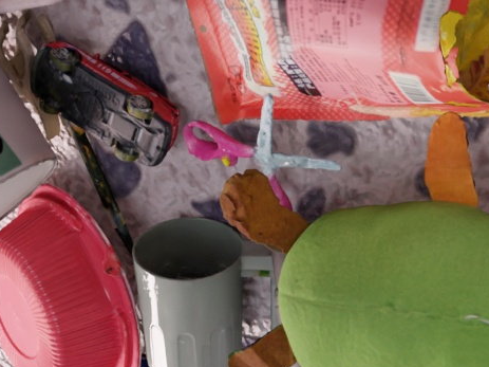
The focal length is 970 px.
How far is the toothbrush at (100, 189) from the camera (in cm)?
78.8
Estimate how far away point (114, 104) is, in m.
0.688
